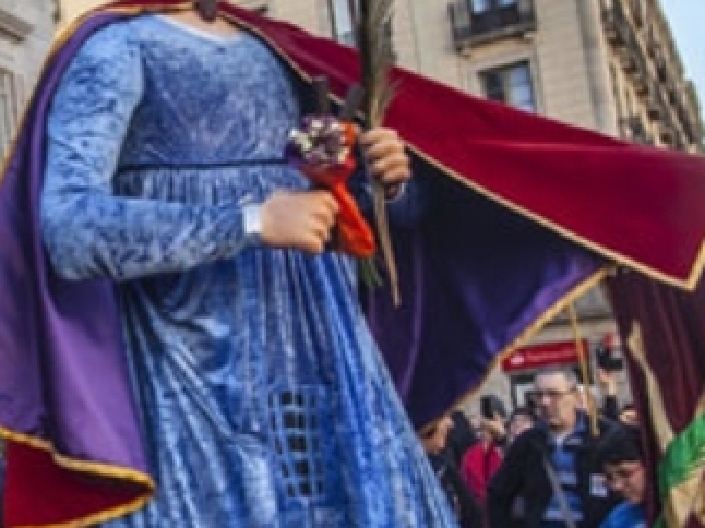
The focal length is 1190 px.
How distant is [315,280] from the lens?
212cm

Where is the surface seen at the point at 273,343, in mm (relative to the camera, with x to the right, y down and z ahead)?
(-135, 136, 2023)

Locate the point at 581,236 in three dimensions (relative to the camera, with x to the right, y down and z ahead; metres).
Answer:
(0.41, -0.05, 2.26)

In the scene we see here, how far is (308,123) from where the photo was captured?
1.97m

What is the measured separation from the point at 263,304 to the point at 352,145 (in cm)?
31

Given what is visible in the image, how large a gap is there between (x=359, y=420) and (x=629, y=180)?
2.35ft

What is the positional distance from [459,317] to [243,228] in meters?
0.79

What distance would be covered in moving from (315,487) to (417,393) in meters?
0.60

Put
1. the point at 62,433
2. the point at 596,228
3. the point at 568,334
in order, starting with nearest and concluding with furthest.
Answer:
the point at 62,433 < the point at 596,228 < the point at 568,334

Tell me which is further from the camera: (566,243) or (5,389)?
(566,243)

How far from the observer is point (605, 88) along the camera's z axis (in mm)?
28699

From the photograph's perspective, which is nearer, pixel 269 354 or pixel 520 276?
pixel 269 354

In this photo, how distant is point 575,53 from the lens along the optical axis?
2887 centimetres

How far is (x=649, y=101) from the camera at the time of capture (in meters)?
41.0

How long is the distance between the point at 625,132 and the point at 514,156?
98.5 feet

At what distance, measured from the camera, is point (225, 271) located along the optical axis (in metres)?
2.06

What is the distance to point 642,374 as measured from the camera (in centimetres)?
350

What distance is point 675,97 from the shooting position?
5605cm

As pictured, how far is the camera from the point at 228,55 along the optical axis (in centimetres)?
224

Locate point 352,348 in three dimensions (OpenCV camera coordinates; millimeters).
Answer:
(-3, 146, 2076)

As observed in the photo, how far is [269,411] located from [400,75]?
749 mm

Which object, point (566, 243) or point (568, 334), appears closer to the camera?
point (566, 243)

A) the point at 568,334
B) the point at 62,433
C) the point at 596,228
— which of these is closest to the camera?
the point at 62,433
